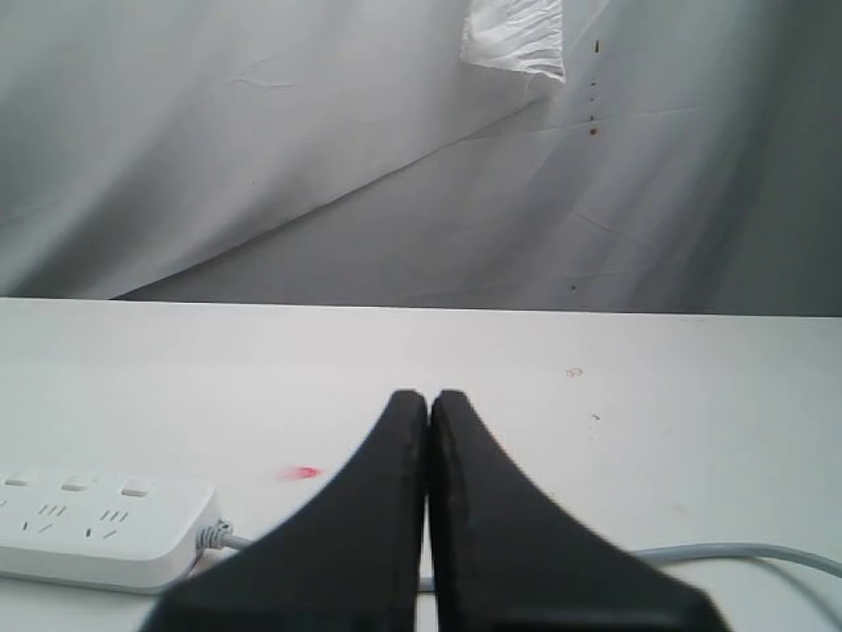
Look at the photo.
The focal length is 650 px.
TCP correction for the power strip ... 17.8 centimetres left, then 19.4 centimetres down.
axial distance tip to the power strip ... 20.9 centimetres.
